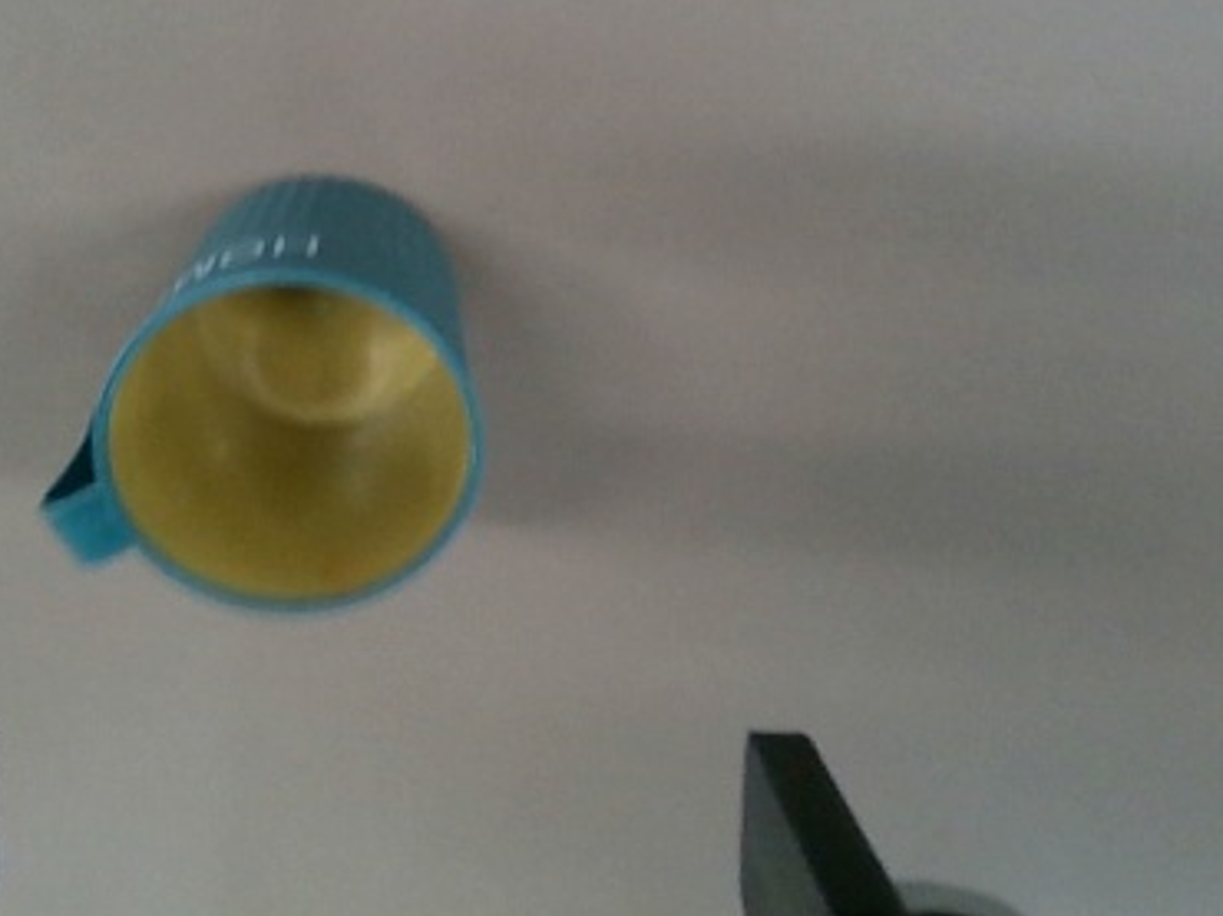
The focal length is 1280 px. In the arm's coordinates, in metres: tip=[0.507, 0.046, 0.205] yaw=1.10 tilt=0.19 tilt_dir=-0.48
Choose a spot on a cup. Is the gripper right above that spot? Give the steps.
Cup: pixel (282, 444)
Going straight down, the gripper lands at: (419, 288)
Error right in the image: about -0.039 m
Error up in the image: about -0.041 m
Image right, in the arm's axes = (cos(yaw), sin(yaw)) = (cos(1.10), sin(1.10)) = (0.454, 0.891)
Image up, in the arm's axes = (-sin(yaw), cos(yaw)) = (-0.891, 0.454)
Move = error right * image right + error up * image up = -0.039 * (0.454, 0.891) + (-0.041) * (-0.891, 0.454) = (0.019, -0.053) m
Target = tip + move = (0.507, 0.046) + (0.019, -0.053) = (0.526, -0.007) m
Distance to move = sqrt(0.019^2 + (-0.053)^2) = 0.056 m
Lined up (within 0.02 m)? 0.056 >= 0.02, so no
